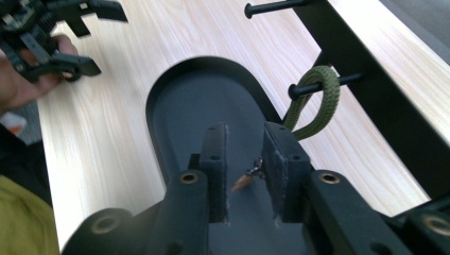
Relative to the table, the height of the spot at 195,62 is 2.2 cm.
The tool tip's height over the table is 17.9 cm.
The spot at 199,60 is 2.5 cm above the table.
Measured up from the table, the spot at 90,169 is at 0.0 cm.
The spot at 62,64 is 9.8 cm above the table.
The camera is 28.4 cm above the table.
